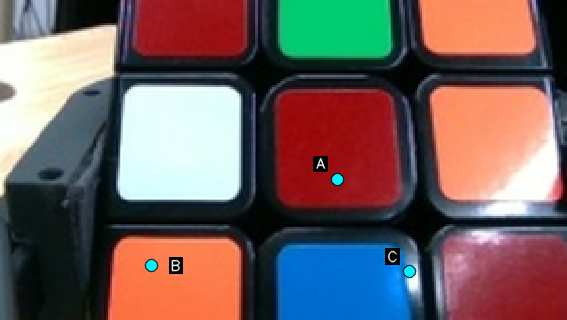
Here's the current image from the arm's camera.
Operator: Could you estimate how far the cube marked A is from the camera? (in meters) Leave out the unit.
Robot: 0.081
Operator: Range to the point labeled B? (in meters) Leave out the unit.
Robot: 0.077
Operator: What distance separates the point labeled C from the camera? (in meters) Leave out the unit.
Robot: 0.077
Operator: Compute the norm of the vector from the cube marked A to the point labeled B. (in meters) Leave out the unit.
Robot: 0.027
